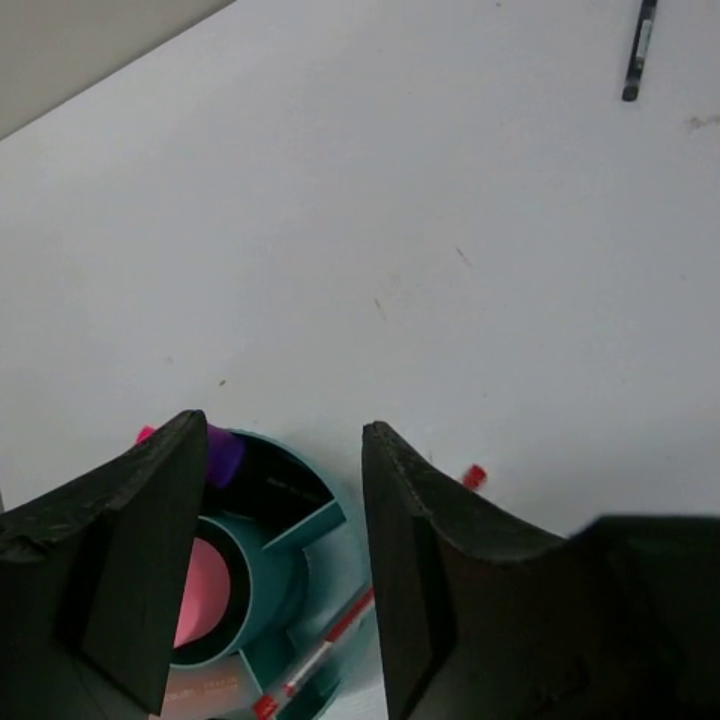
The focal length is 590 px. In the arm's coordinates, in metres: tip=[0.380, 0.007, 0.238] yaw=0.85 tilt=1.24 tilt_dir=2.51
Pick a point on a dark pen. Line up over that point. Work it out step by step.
Dark pen: at (632, 93)
Going straight down, the gripper lands at: (394, 515)
Offset right in the picture: about 0.172 m
Offset up in the picture: about 0.267 m
Picture right, in the arm's axes = (cos(yaw), sin(yaw)) = (cos(0.85), sin(0.85)) = (0.660, 0.751)
Picture up, in the arm's axes = (-sin(yaw), cos(yaw)) = (-0.751, 0.660)
Move = offset right * picture right + offset up * picture up = 0.172 * (0.660, 0.751) + 0.267 * (-0.751, 0.660) = (-0.087, 0.305) m
New position = tip + move = (0.380, 0.007) + (-0.087, 0.305) = (0.293, 0.312) m
Length of the move = sqrt((-0.087)^2 + 0.305^2) = 0.317 m
Already lined up (within 0.02 m)? 0.317 >= 0.02, so no
